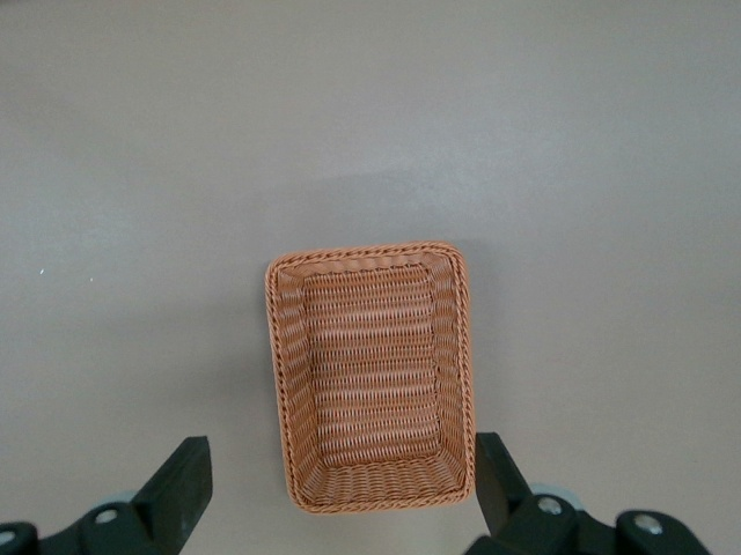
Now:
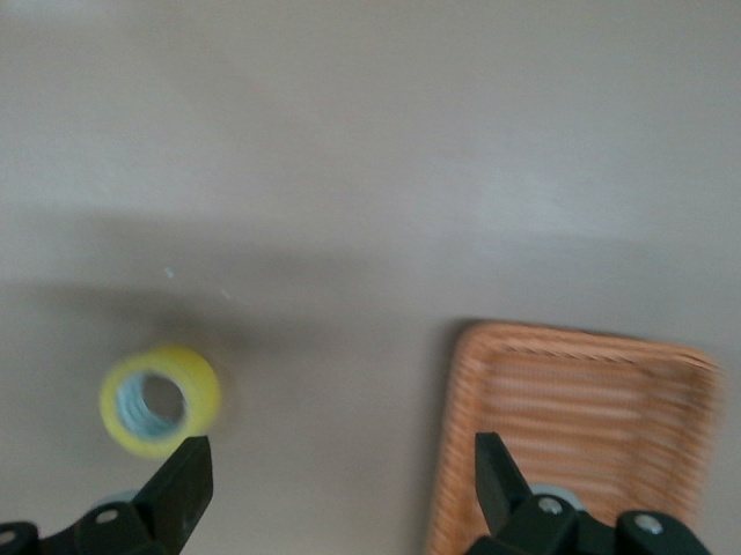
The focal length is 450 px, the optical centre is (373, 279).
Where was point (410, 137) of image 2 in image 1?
[207, 122]
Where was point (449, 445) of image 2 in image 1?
[274, 354]
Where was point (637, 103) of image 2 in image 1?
[374, 63]
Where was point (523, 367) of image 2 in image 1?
[334, 286]
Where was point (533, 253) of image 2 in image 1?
[321, 195]
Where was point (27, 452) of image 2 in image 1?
out of view
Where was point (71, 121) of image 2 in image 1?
out of view
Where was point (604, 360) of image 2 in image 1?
[395, 268]
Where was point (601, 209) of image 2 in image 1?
[366, 151]
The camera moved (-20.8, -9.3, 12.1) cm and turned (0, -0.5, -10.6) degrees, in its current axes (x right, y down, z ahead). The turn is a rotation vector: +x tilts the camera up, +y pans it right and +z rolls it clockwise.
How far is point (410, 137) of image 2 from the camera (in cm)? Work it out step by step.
In image 1: (207, 122)
Lens distortion: small
Corrected for the turn = (207, 122) rotated by (0, 0.5, 10.6) degrees = (243, 95)
Shift in x = 243 - 410 = -167 px
Pixels from centre = 243 - 373 = -130 px
Depth = (focal length * move right - pixels from centre * move ahead) / shift = (450 * (-20.8) - (-130) * 12.1) / (-167) = (-9360 - (-1573)) / (-167) = -7787 / (-167) = 46.6 cm
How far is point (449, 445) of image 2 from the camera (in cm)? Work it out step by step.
In image 1: (274, 354)
Lens distortion: small
Corrected for the turn = (274, 354) rotated by (0, 0.5, 10.6) degrees = (266, 335)
Shift in x = 266 - 449 = -183 px
Pixels from centre = 266 - 373 = -107 px
Depth = (focal length * move right - pixels from centre * move ahead) / shift = (450 * (-20.8) - (-107) * 12.1) / (-183) = (-9360 - (-1294.7)) / (-183) = -8065.3 / (-183) = 44.1 cm
